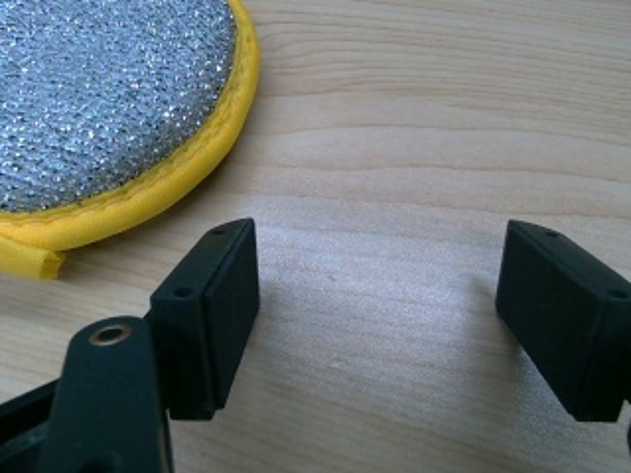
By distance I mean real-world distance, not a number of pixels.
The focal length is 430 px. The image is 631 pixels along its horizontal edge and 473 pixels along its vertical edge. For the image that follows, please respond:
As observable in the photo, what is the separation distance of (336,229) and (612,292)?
7.2 cm

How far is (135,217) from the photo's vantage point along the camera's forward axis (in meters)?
0.11

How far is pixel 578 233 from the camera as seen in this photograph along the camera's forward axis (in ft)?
0.39

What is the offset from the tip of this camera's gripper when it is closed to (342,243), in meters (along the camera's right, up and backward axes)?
(-0.009, 0.004, -0.009)

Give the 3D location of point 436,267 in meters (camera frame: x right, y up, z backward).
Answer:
(0.033, -0.008, -0.116)

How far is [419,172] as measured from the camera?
0.425ft

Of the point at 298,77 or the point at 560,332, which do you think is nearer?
the point at 560,332

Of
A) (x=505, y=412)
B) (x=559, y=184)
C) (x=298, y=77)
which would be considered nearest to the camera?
(x=505, y=412)

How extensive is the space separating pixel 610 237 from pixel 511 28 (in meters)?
0.09

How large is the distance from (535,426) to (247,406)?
0.222ft

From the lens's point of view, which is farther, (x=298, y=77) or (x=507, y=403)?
(x=298, y=77)

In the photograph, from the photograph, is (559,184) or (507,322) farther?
(559,184)

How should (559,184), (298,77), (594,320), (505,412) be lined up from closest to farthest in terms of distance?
(594,320), (505,412), (559,184), (298,77)

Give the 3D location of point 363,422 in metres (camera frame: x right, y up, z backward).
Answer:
(0.011, -0.044, -0.099)

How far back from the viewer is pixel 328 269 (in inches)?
4.61

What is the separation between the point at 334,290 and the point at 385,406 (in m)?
0.03

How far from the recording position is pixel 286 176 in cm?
13.1

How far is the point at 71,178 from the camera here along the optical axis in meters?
0.10

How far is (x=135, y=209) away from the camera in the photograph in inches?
4.30

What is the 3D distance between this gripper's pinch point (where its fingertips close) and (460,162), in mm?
45

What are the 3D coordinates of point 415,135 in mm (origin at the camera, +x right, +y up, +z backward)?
(32, 33, -136)

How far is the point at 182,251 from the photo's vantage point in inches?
4.78

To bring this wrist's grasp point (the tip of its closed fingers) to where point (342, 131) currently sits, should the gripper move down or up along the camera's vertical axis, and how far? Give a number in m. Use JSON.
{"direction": "up", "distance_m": 0.040}

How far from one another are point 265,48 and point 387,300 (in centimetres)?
10.4

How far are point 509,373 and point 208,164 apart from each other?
94 millimetres

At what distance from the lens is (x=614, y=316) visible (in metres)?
0.06

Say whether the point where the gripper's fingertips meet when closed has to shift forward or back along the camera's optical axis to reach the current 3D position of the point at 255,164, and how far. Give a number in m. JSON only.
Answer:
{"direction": "forward", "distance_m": 0.022}
